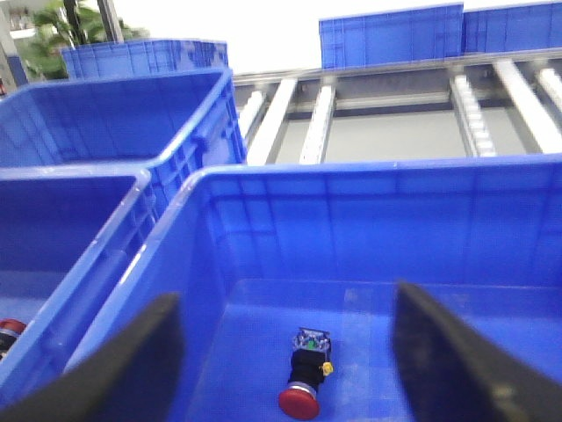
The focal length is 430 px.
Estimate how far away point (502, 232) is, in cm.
43.4
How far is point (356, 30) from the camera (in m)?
1.35
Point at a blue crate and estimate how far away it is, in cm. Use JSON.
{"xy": [410, 35], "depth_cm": 132.3}
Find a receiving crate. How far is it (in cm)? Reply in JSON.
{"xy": [141, 57], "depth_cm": 151.3}
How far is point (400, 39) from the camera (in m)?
1.33
